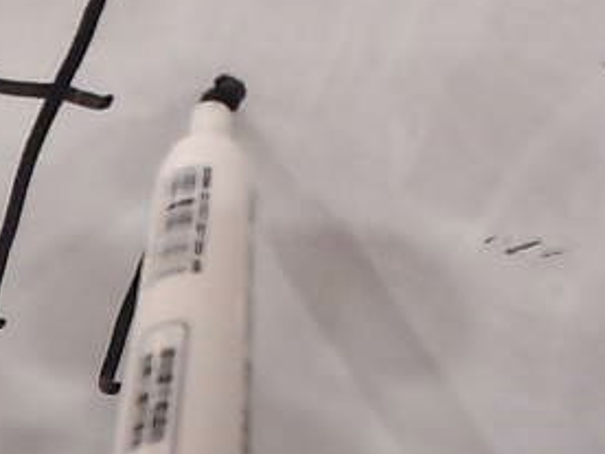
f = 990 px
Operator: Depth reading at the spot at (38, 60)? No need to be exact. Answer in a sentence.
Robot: The camera depth at the spot at (38, 60) is 172 millimeters.
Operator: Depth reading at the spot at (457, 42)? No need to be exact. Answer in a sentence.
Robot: The spot at (457, 42) lies at roughly 156 millimeters from the camera.
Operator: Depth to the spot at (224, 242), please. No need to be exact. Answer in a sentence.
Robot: The z-distance from the camera to the spot at (224, 242) is 132 millimeters.
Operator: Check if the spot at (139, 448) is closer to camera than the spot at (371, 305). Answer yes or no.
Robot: yes
